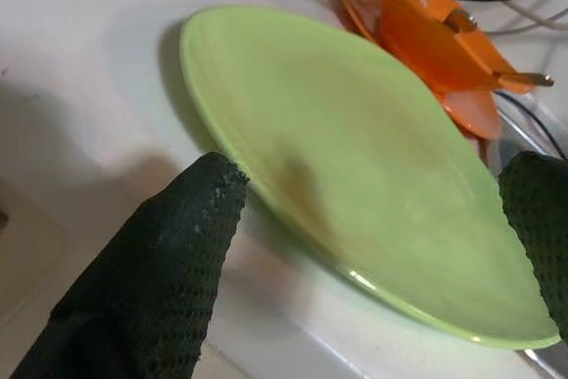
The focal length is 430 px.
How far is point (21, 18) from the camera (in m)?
0.163
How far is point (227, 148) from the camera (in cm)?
15.2
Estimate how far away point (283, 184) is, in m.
0.170
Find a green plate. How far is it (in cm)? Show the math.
Pixel: (339, 136)
Endpoints: (237, 7), (505, 347)
Apparent size = √((505 − 237)² + (347 − 7)²) = 433 px
Physical size ≈ 21.1 cm
Distance from the camera = focal length × physical size / apparent size = 430 × 21.1 / 433 = 21.0 cm
